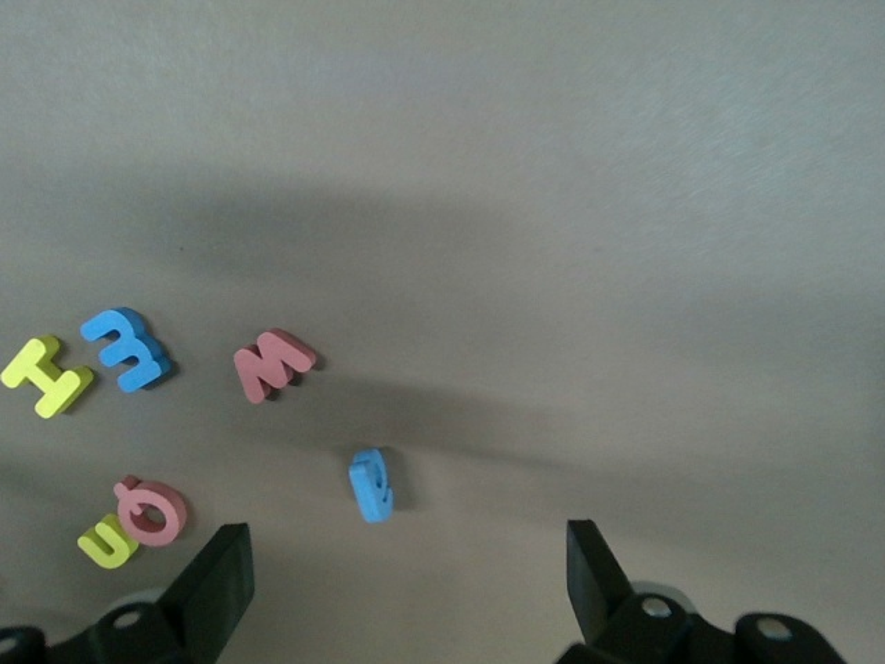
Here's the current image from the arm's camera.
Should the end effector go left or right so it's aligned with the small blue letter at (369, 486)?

Left

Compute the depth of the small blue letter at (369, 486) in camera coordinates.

230 millimeters

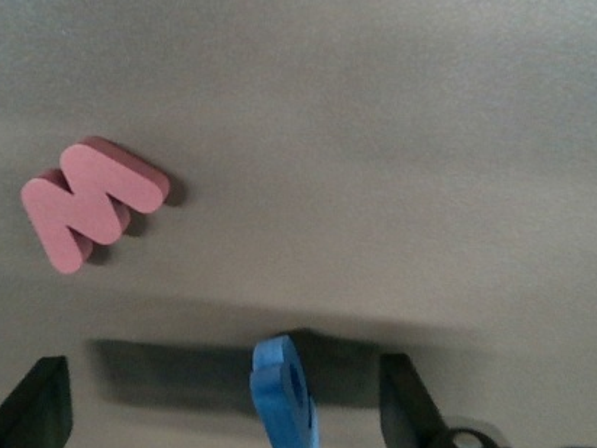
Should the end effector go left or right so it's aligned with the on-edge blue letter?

Right

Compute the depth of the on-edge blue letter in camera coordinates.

130 millimeters

